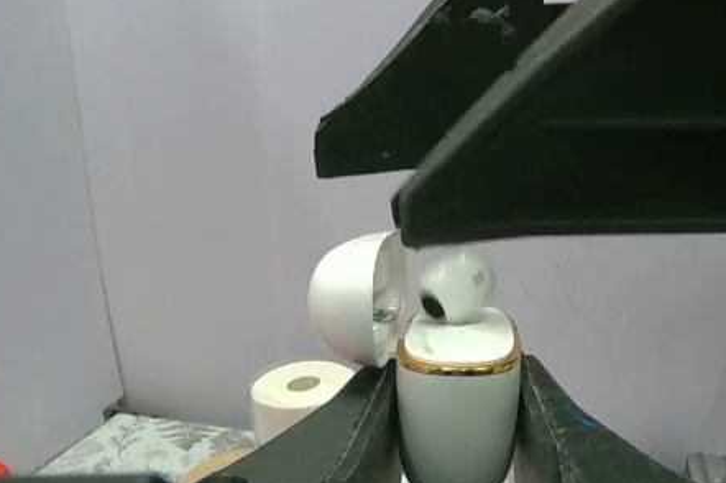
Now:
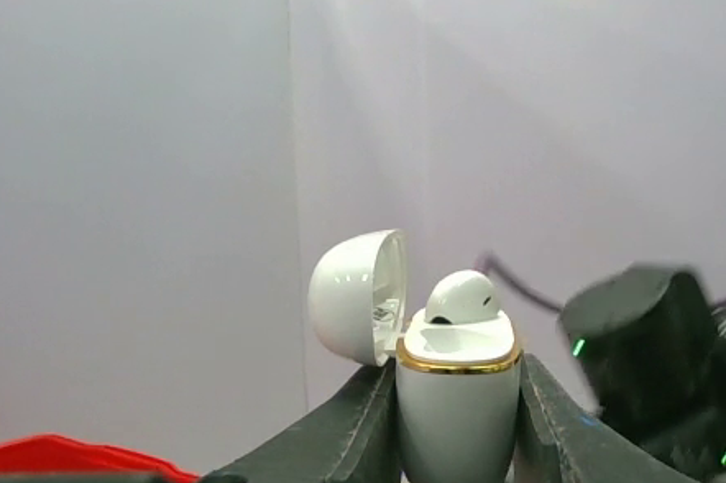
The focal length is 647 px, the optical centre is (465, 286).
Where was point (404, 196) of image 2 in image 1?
[230, 12]
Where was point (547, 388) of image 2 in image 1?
on the gripper
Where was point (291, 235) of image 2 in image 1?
[61, 59]
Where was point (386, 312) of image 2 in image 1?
moved
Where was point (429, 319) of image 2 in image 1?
moved
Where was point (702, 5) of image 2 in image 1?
out of view
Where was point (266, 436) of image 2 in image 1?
[52, 332]
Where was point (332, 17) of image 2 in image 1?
out of view
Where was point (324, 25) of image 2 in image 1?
out of view
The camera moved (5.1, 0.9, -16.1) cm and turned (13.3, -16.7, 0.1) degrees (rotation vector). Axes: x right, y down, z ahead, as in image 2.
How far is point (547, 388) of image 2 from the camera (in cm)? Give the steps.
Same point in image 1: it moves with the camera, so can't triangulate
Depth ≈ 11.6 cm
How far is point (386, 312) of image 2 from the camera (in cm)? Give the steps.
Same point in image 1: it moved, so can't triangulate
Depth ≈ 12.1 cm
